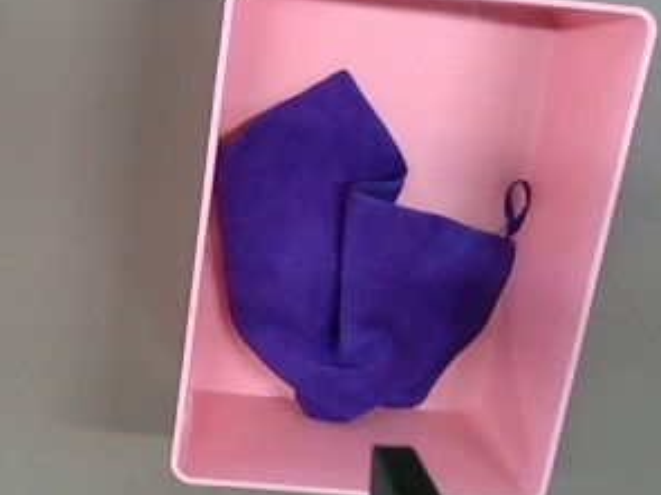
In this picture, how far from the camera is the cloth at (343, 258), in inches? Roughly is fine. Around 23 in
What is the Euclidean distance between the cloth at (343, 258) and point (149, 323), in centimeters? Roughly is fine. Around 15 cm
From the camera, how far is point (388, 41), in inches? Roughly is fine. Around 23 in
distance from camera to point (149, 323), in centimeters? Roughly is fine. Around 62 cm
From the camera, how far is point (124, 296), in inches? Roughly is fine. Around 24 in
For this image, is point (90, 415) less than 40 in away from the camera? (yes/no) Yes
